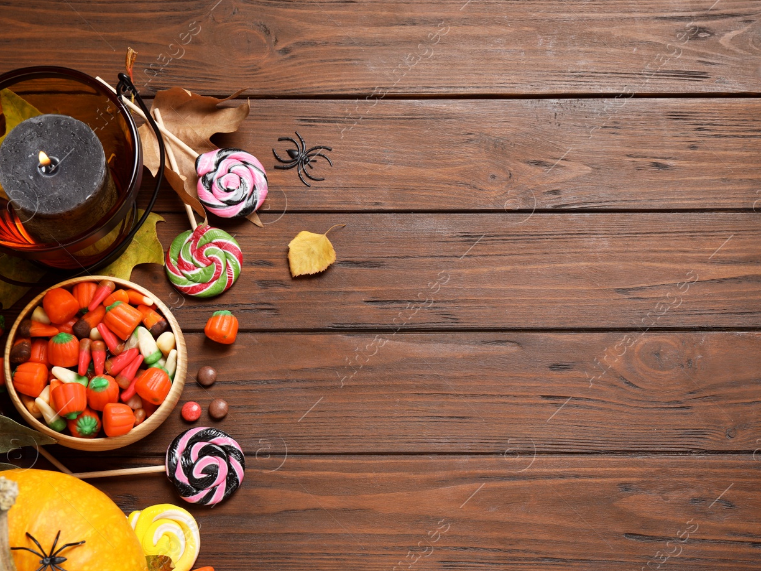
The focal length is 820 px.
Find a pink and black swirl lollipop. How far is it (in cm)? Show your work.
Location: (204, 465)
Endpoints: (170, 445), (240, 483)
Apparent span = √((240 - 170)² + (483 - 445)²) = 80 px
Actual span ≈ 5.3 cm
Depth = focal length · actual span / apparent span = 820 · 5.3 / 80 = 54.3 cm
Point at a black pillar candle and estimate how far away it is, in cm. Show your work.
Location: (57, 180)
Endpoints: (32, 118), (77, 234)
Apparent span = √((77 - 32)² + (234 - 118)²) = 124 px
Actual span ≈ 7.5 cm
Depth = focal length · actual span / apparent span = 820 · 7.5 / 124 = 49.6 cm
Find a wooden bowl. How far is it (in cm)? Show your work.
Location: (135, 430)
Endpoints: (5, 373), (184, 379)
Apparent span = √((184 - 5)² + (379 - 373)²) = 179 px
Actual span ≈ 11.4 cm
Depth = focal length · actual span / apparent span = 820 · 11.4 / 179 = 52.2 cm
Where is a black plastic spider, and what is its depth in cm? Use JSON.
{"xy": [50, 561], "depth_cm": 43.7}
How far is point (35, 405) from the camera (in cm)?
51.7
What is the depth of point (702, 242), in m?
0.587
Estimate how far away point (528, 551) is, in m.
0.558
